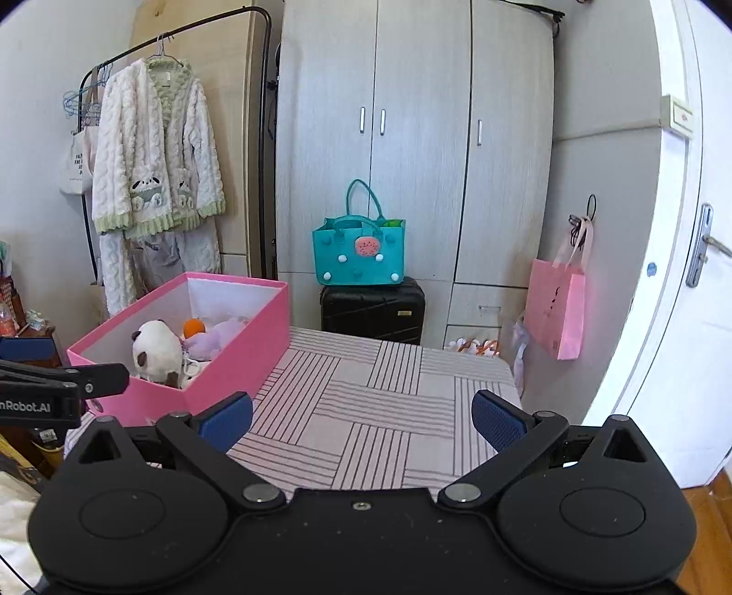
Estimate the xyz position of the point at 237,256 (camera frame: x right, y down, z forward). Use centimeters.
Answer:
(-54.3, -27.0, 141.9)

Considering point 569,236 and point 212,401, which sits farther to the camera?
point 569,236

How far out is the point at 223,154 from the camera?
3.991 ft

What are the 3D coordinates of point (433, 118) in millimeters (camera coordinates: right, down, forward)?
(254, -705, 1043)

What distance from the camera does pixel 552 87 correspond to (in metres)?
0.931

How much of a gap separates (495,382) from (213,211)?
1144mm

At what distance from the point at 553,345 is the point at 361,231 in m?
0.696

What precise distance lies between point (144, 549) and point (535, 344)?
4.490 ft

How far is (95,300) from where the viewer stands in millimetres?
1260

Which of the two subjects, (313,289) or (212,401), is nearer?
(212,401)

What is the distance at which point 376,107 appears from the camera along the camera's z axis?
1.038m

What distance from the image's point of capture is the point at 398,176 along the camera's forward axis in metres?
1.145

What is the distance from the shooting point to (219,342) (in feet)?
1.495

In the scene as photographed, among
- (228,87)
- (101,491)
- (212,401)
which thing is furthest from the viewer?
(228,87)

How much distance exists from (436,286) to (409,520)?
1.316 m

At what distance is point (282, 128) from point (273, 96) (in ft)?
1.208

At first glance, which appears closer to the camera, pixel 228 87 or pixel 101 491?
pixel 101 491

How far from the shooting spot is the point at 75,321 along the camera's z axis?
120.9 cm

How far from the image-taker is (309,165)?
3.742 feet

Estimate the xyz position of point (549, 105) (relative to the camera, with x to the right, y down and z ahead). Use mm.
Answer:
(717, -810, 967)

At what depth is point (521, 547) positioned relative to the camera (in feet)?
0.123

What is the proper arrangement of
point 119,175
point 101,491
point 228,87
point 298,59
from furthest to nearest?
point 228,87 > point 298,59 > point 119,175 > point 101,491

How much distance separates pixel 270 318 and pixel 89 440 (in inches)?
15.96
